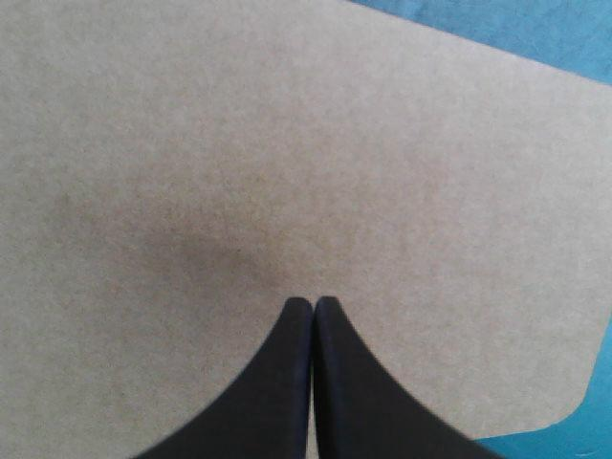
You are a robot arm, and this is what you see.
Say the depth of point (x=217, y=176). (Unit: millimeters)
The camera is 144 mm from point (x=217, y=176).
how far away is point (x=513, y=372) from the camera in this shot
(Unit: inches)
I'd say 6.9 in.
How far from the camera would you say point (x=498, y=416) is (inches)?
7.3 in or so.
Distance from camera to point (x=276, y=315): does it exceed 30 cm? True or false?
false
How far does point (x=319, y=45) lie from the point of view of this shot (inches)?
Point (x=319, y=45) sits about 5.1 in away.
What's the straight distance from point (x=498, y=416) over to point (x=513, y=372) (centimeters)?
It's about 2.3 cm.
